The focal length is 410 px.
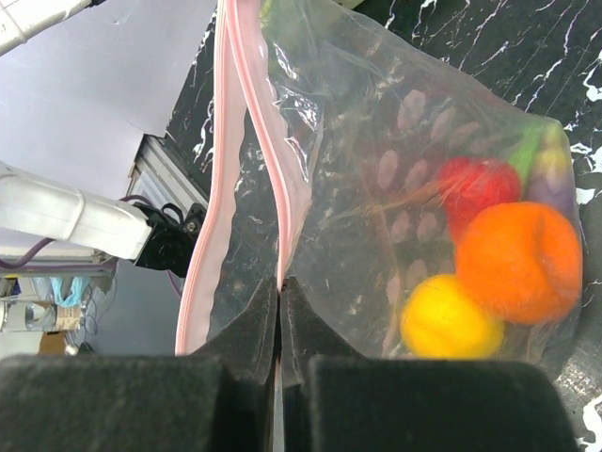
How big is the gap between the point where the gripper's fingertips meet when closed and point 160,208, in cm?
65.6

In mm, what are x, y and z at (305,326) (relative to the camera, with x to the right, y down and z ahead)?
(1, 23, 95)

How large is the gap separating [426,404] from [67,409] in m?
0.027

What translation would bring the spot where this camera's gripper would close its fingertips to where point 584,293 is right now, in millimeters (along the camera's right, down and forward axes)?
(231, 32, 178)

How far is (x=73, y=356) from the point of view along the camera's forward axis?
1.29 inches

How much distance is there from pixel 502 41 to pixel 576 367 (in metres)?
0.289

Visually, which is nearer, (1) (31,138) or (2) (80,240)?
(2) (80,240)

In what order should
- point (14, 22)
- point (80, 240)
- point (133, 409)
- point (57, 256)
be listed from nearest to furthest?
point (133, 409) < point (14, 22) < point (80, 240) < point (57, 256)

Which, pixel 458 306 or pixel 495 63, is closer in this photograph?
pixel 458 306

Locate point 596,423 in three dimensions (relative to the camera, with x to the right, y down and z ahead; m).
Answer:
(0.225, 0.150, 0.315)

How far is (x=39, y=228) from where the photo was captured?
0.421 m

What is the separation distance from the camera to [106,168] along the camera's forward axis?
0.782 meters

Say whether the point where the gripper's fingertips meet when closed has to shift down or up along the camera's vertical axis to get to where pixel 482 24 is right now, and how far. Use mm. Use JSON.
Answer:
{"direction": "up", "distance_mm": 213}

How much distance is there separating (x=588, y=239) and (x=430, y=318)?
0.152 metres

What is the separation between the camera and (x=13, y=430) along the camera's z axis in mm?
29

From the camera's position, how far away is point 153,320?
2.393ft

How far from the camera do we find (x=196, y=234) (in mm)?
584

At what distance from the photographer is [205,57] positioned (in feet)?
2.264

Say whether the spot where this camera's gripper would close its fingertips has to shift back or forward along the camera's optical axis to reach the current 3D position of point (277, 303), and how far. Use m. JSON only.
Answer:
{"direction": "back", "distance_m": 0.035}

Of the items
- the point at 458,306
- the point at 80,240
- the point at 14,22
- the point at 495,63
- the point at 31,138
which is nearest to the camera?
the point at 458,306

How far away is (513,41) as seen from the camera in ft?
1.233

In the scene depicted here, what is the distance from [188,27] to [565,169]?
0.637m

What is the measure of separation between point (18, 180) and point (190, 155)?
333mm

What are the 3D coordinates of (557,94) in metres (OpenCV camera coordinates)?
(0.216, -0.111, 0.350)

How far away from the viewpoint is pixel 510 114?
36.0 cm

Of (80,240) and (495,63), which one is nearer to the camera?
(495,63)

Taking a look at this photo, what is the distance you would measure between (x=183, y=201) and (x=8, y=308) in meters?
0.490
